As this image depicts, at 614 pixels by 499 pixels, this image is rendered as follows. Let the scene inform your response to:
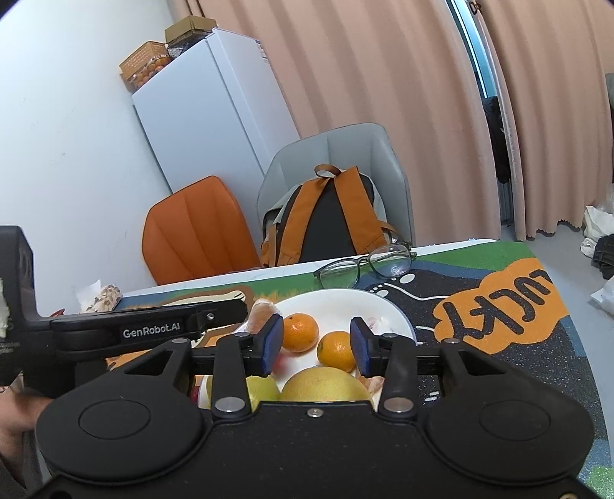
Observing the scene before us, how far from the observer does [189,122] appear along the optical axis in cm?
101.8

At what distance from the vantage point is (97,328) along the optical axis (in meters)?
0.10

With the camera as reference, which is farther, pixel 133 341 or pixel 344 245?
pixel 344 245

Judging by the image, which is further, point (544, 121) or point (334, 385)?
point (544, 121)

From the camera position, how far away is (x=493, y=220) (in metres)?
1.29

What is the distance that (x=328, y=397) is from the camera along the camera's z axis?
0.525 ft

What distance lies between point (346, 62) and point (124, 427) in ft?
4.76

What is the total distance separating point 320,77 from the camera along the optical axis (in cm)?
121.8

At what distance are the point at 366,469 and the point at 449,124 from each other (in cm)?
142.8

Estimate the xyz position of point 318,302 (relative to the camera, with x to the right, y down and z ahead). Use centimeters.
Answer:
(1.2, 5.7, 30.5)

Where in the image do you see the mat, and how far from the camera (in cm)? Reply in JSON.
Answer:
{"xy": [498, 307], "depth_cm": 23.7}

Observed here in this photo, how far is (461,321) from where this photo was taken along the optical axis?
0.807ft

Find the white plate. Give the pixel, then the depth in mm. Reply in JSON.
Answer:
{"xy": [399, 313], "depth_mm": 238}

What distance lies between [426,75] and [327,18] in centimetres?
54.7

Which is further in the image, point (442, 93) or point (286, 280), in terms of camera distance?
point (442, 93)

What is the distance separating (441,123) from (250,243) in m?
1.02

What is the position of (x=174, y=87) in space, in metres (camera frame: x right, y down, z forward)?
(-0.548, -0.667, 0.947)

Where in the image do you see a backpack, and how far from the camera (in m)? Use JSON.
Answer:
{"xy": [329, 218], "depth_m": 0.672}

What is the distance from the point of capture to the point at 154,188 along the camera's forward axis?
3.790ft

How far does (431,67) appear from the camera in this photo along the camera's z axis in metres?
1.03
